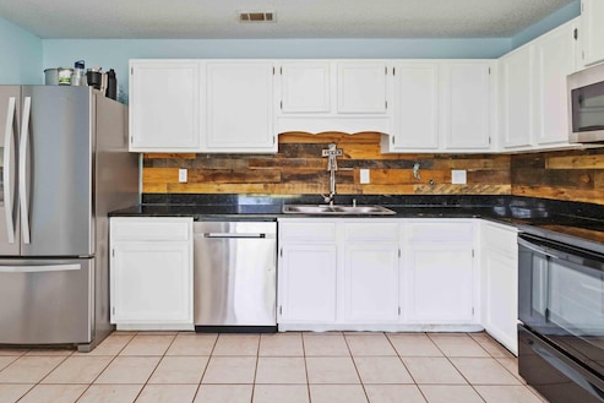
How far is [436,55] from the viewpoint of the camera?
3.46 metres

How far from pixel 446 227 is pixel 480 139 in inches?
31.3

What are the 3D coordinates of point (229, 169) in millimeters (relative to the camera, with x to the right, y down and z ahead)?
(-628, -277, 3440)

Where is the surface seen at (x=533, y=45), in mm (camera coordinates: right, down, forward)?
(1518, -1028, 2713)

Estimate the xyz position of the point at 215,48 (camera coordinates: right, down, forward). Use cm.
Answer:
(-75, -131, 335)

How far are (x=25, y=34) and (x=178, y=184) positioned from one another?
68.0 inches

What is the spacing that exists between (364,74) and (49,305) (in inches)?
109

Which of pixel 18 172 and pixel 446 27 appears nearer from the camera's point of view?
pixel 18 172

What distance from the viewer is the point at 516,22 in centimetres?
312

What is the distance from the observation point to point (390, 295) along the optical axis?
296cm

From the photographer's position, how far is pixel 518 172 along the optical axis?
3450mm

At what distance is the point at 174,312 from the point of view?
2.88 metres

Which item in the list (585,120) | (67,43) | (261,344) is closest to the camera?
(585,120)

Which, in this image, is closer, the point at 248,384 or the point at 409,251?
the point at 248,384

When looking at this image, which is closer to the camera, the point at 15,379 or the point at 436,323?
the point at 15,379

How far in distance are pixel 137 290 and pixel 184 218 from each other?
0.62m

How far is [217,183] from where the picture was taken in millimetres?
3441

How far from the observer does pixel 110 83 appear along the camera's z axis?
3000 millimetres

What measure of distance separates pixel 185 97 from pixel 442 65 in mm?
2014

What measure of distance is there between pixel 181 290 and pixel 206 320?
0.89 feet

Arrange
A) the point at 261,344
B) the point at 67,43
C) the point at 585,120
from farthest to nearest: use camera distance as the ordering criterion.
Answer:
the point at 67,43 > the point at 261,344 > the point at 585,120

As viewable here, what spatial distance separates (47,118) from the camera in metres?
2.47

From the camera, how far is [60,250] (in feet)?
8.36
